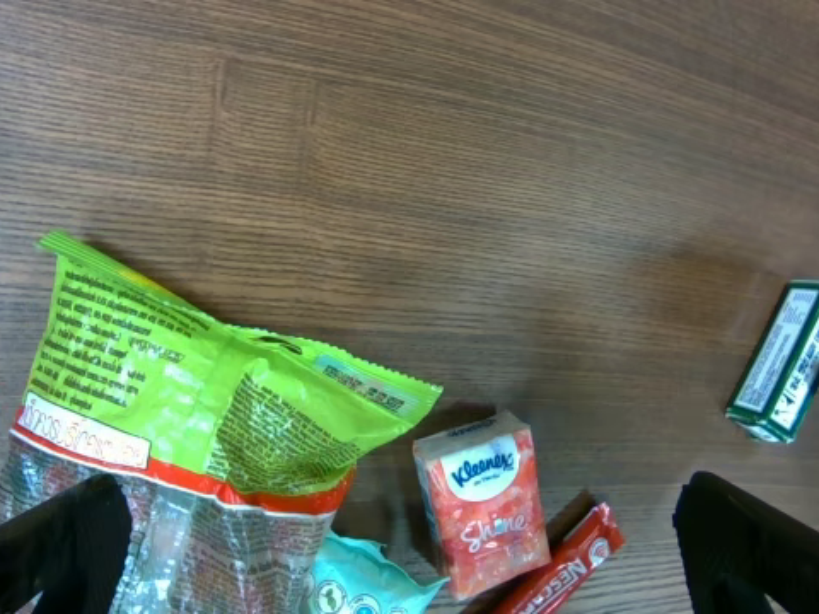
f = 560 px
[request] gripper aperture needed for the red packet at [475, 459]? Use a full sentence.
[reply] The physical width of the red packet at [475, 459] comes out to 5.1 cm.
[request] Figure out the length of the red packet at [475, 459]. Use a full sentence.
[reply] Based on the photo, the length of the red packet at [475, 459] is estimated at 7.5 cm.
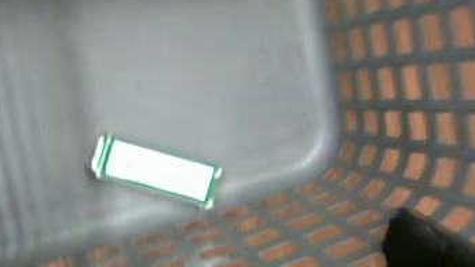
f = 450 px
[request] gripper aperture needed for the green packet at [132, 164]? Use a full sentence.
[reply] The physical width of the green packet at [132, 164] comes out to 3.2 cm.
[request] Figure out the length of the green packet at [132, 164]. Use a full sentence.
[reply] Based on the photo, the length of the green packet at [132, 164] is estimated at 10.4 cm.
